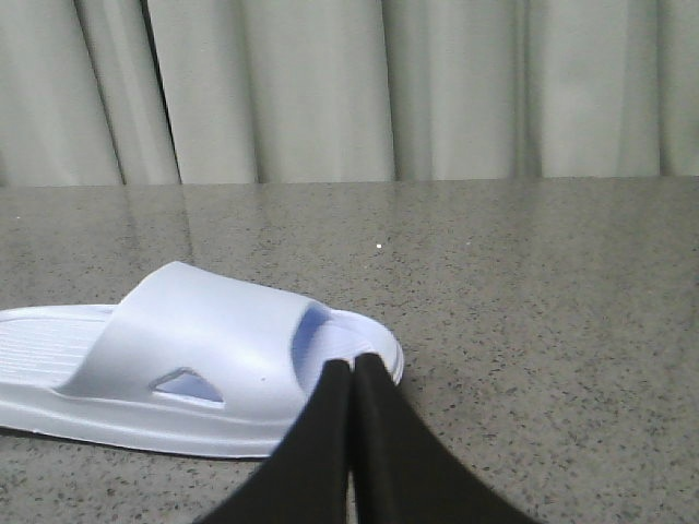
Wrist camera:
Along the gripper's pointing direction, how far is the fingertip plane from the slipper @ (202,366) (cm)? A rough figure will do.
9 cm
What is the lateral distance, with direction, from the gripper tips to the slipper @ (202,366) (cm)? A rough figure will do.
6 cm left
